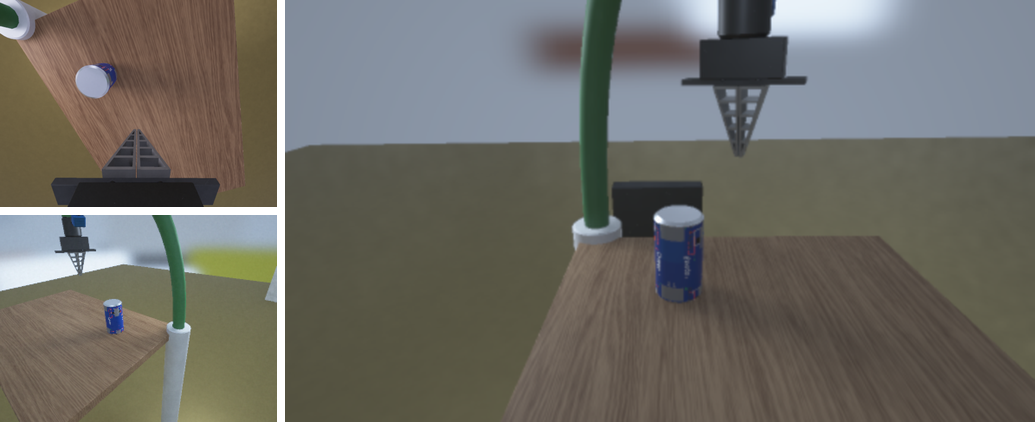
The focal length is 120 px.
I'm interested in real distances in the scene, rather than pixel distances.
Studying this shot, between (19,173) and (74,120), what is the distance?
6.190 ft

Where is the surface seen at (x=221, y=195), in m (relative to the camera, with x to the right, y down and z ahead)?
(1.238, 1.374, 1.804)

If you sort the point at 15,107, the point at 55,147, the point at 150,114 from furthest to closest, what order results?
1. the point at 55,147
2. the point at 15,107
3. the point at 150,114

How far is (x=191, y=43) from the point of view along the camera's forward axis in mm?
328

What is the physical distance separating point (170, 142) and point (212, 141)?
0.157m

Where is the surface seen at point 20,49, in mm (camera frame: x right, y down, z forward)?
(-1005, -463, 1035)

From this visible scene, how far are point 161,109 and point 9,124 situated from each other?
1.697m

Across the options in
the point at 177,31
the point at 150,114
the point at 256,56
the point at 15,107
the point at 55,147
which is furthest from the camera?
the point at 55,147

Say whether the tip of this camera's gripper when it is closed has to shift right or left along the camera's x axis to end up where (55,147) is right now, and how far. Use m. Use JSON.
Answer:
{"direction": "left", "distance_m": 0.958}

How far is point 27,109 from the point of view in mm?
1226

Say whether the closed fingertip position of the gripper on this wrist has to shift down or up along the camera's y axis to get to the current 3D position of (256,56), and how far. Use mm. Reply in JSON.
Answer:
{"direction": "up", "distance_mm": 478}

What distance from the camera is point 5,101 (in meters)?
1.190

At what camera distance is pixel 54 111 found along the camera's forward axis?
4.077 feet

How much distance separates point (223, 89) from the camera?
0.377m

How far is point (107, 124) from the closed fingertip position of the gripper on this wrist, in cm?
26.6

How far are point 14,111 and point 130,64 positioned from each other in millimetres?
1531

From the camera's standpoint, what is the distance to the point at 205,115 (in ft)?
1.335

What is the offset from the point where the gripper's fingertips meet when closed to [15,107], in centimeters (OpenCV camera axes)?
(-122.5, -0.4, 105.1)

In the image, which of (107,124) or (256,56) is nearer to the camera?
(107,124)

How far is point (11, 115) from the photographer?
1.243m

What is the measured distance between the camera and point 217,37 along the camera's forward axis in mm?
325

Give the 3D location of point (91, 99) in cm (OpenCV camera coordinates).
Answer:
(-14.3, -1.3, 37.4)

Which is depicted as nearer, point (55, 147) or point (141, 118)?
point (141, 118)

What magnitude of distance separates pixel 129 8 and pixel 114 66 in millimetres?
142

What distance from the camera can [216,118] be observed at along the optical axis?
0.413m

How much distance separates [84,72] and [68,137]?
139.7 cm
